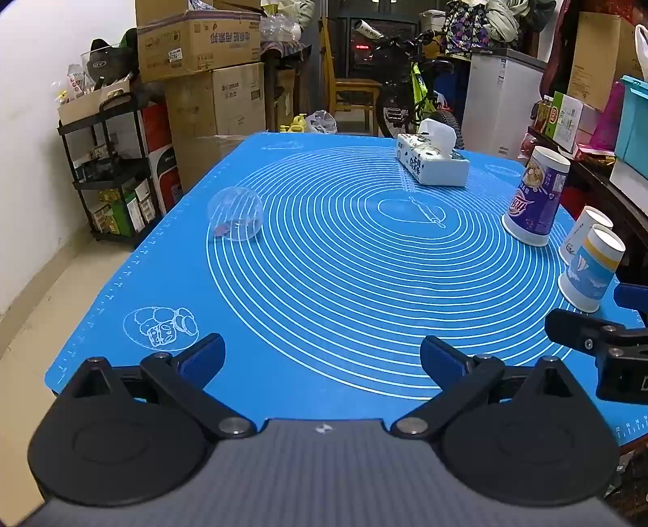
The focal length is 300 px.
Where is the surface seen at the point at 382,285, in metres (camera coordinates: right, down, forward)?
(0.056, 0.020, 0.292)

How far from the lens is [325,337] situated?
0.244 m

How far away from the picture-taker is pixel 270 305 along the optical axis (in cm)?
27.1

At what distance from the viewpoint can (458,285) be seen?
292 millimetres

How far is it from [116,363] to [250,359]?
125 millimetres

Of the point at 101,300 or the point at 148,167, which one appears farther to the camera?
the point at 148,167

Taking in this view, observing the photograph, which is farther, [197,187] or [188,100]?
[188,100]

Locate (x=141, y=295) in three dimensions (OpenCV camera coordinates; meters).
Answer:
(-0.190, 0.031, 0.272)

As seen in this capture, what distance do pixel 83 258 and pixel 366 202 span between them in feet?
4.137

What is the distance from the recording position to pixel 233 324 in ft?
0.826

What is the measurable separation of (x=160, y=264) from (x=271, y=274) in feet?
0.436

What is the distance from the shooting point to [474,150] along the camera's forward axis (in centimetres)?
160.1

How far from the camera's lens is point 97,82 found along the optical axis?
2.075 ft

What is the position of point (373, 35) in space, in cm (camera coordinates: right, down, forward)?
(24.4, -117.0, 120.0)

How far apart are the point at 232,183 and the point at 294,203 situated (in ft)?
0.424

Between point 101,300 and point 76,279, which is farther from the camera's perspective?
point 76,279

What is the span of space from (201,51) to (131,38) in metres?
0.347

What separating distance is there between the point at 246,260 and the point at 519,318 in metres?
0.292

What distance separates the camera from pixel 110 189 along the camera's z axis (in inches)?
37.49

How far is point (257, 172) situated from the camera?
498 mm

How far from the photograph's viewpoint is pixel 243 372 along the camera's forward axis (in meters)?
0.216

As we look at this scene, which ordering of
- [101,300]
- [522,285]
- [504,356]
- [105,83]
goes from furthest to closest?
[105,83] > [522,285] > [101,300] > [504,356]

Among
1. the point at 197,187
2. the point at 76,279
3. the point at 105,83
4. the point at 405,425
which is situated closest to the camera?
the point at 405,425
